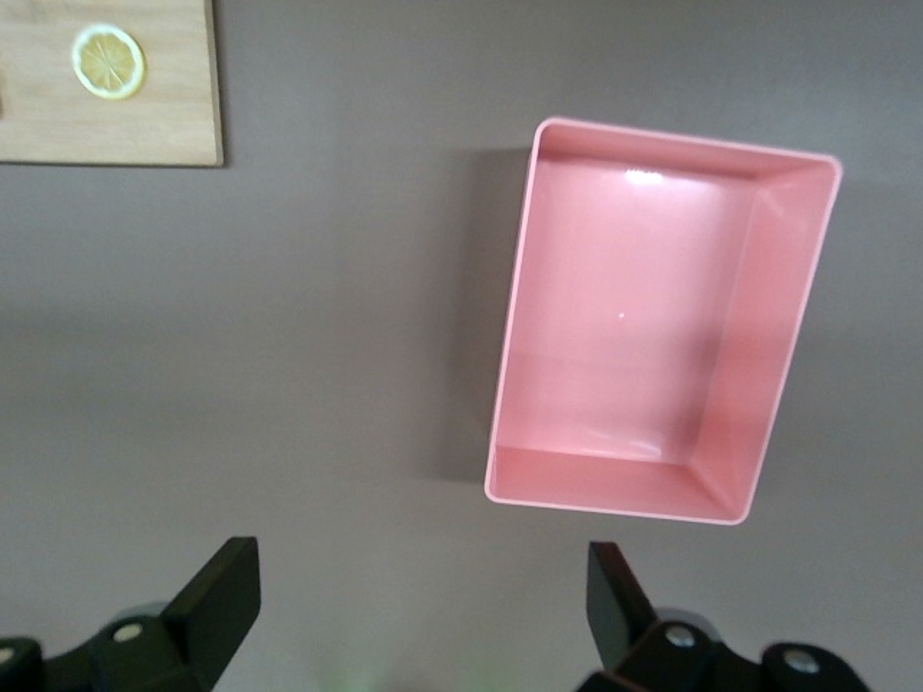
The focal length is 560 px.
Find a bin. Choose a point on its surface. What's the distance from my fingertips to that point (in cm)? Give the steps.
Where the fingertips would meet: pixel (428, 551), depth: about 16.4 cm
Bin: pixel (656, 323), depth: about 55.7 cm
Forward = object depth - fingertip depth = 55.7 - 16.4 = 39.3 cm
Right of the fingertips: about 20.2 cm
Down from the fingertips: about -8.4 cm
Total distance = sqrt(forward^2 + right^2 + down^2) = sqrt(39.3^2 + 20.2^2 + (-8.4)^2) = 45.0 cm
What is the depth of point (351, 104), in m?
0.50
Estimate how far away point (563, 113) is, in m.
0.51
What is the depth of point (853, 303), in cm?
55.4
